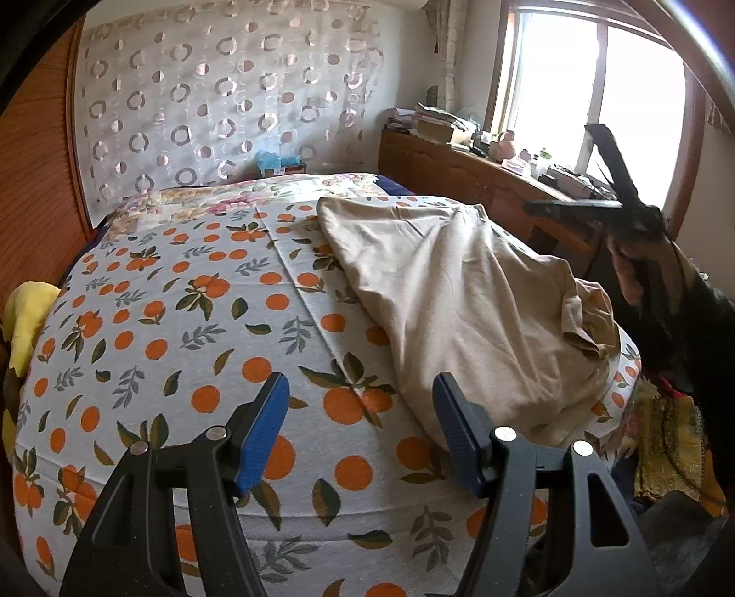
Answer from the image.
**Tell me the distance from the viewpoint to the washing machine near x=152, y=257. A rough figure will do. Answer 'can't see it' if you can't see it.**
can't see it

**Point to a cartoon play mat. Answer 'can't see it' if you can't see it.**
can't see it

